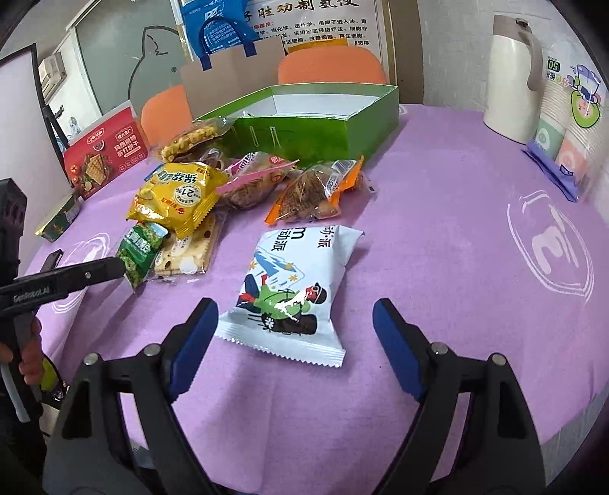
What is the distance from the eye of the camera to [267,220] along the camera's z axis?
0.704 feet

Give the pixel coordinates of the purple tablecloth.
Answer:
(438, 267)

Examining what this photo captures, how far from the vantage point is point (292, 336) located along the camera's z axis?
11.4 centimetres

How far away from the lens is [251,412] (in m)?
0.105

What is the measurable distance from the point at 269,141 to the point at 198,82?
0.740 metres

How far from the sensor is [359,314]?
5.42 inches

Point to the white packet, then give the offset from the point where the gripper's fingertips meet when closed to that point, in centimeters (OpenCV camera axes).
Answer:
(293,289), offset (-0.1, -1.0, -0.6)

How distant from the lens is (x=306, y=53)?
579 millimetres

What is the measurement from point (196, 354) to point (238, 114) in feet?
1.419

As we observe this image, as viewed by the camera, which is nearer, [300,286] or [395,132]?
[300,286]

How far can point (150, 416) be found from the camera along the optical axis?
0.041 m

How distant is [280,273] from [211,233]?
98mm

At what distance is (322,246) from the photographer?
0.453 feet

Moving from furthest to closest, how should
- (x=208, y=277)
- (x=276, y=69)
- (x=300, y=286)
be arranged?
(x=276, y=69) > (x=208, y=277) > (x=300, y=286)

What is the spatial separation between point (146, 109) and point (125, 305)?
3.594 feet

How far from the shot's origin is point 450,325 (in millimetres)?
116

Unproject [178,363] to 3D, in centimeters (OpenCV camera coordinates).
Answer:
(-4.0, 4.3, 6.6)

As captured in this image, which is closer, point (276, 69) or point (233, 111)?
point (233, 111)

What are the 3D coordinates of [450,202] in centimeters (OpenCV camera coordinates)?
(15.2, -3.6, 18.8)
